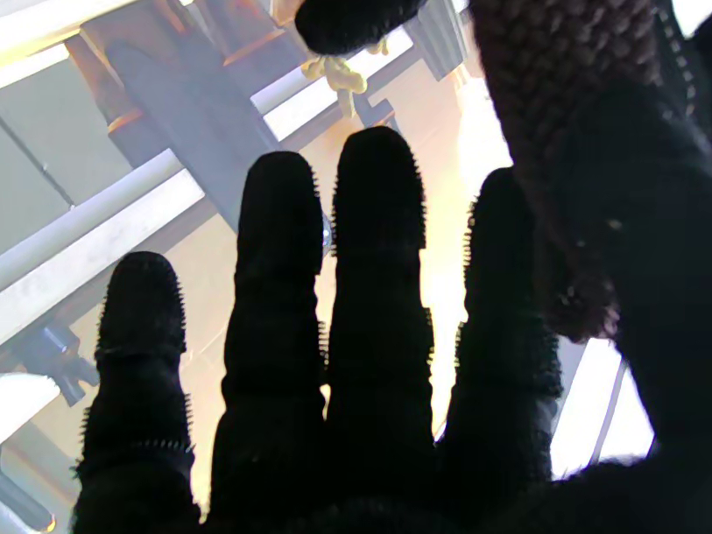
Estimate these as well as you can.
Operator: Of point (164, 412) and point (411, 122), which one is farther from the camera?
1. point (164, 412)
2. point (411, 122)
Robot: 2
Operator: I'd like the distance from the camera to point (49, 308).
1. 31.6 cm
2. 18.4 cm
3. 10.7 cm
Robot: 1
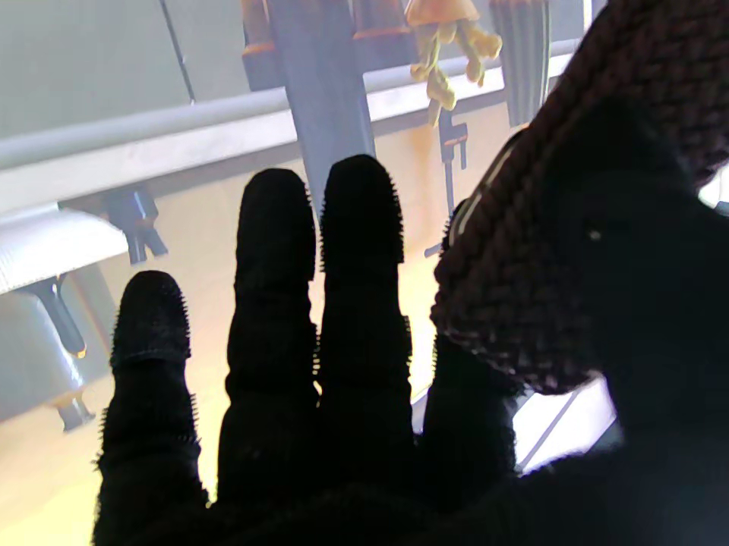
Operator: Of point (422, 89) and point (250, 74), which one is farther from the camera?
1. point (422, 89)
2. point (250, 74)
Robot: 1
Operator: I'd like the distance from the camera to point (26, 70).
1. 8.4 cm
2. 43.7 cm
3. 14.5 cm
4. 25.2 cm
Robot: 4
